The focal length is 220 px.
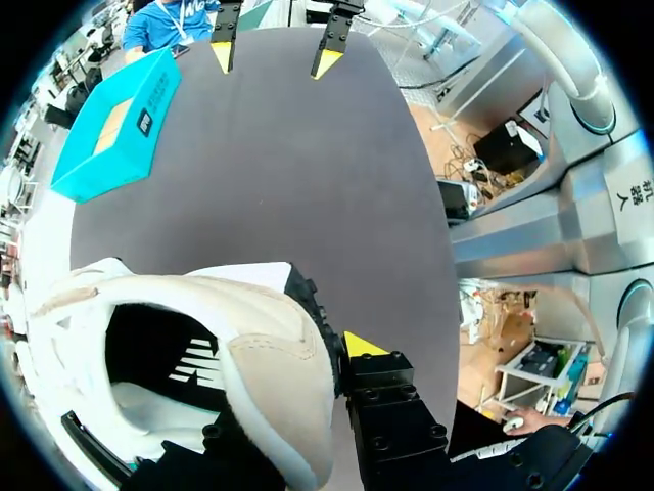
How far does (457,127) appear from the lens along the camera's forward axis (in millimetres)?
1529

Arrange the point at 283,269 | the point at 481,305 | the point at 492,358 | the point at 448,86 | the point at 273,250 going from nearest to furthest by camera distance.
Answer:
the point at 283,269 → the point at 273,250 → the point at 481,305 → the point at 492,358 → the point at 448,86

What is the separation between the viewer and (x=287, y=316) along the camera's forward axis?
78 millimetres

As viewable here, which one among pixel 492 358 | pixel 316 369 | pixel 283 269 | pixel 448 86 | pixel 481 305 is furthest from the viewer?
pixel 448 86

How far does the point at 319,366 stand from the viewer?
0.071 m

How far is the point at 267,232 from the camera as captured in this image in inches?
14.17

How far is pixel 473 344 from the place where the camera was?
1.237 meters

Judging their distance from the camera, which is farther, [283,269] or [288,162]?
[288,162]

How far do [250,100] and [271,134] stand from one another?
0.418 ft

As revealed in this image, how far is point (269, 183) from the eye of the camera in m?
0.373

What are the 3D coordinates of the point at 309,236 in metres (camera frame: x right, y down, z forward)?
(-0.028, -0.024, 0.371)

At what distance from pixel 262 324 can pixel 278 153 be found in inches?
15.29

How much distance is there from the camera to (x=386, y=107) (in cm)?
45.0

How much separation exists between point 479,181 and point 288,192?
186.2 cm

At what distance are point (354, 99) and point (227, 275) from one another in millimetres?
523

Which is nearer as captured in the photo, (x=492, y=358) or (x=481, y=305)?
(x=481, y=305)

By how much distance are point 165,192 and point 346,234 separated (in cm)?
37.3

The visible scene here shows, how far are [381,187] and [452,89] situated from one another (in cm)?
184.8

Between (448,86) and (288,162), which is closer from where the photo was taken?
(288,162)

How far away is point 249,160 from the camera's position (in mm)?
373

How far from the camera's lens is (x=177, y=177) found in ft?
1.126

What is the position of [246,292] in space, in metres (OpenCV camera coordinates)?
(-0.031, 0.016, 0.080)

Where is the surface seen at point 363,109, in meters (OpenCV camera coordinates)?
(0.092, -0.338, 0.436)
